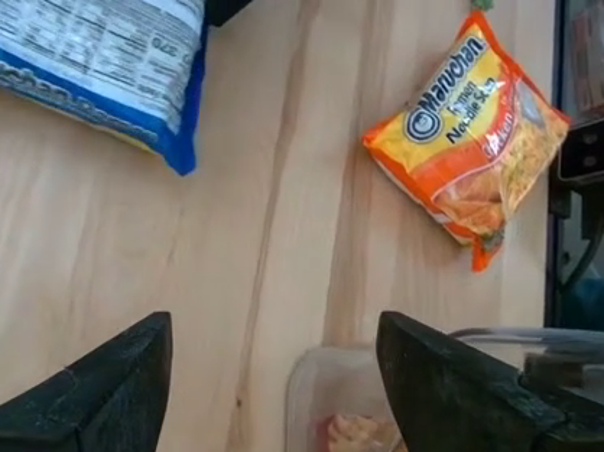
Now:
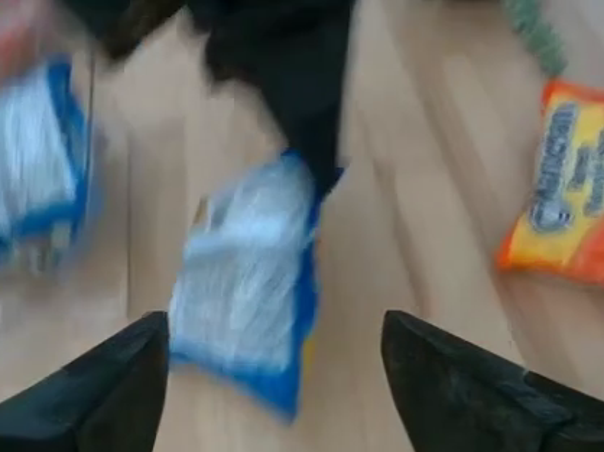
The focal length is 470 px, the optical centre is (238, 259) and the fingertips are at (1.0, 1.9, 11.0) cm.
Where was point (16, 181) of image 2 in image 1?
out of view
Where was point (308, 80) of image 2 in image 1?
out of view
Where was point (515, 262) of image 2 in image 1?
[374, 150]
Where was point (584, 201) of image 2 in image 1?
[452, 126]
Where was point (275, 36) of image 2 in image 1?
out of view
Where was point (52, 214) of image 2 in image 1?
out of view
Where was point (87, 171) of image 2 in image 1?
out of view
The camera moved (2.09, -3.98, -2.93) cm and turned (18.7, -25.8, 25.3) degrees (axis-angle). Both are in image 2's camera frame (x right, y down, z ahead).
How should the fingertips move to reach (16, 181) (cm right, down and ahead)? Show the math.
Same point in image 1: out of view, so can't triangulate
Depth ≈ 31.1 cm
Right of the camera = (x − centre x) × depth / focal length = (16 − 238) × 31.1 / 470 = -14.7 cm
Down from the camera = (y − centre y) × depth / focal length = (181 − 259) × 31.1 / 470 = -5.2 cm
Offset = (right, down, depth) − fingertips = (-14.7, -5.2, 31.1) − (1.0, 1.9, 11.0) = (-15.7, -7.1, 20.1) cm
Between the fingers? no
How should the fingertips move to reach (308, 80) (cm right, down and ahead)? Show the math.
Same point in image 1: out of view, so can't triangulate
Depth ≈ 18.2 cm
Right of the camera = (x − centre x) × depth / focal length = (308 − 238) × 18.2 / 470 = 2.7 cm
Down from the camera = (y − centre y) × depth / focal length = (80 − 259) × 18.2 / 470 = -6.9 cm
Offset = (right, down, depth) − fingertips = (2.7, -6.9, 18.2) − (1.0, 1.9, 11.0) = (1.7, -8.8, 7.2) cm
Between the fingers? no
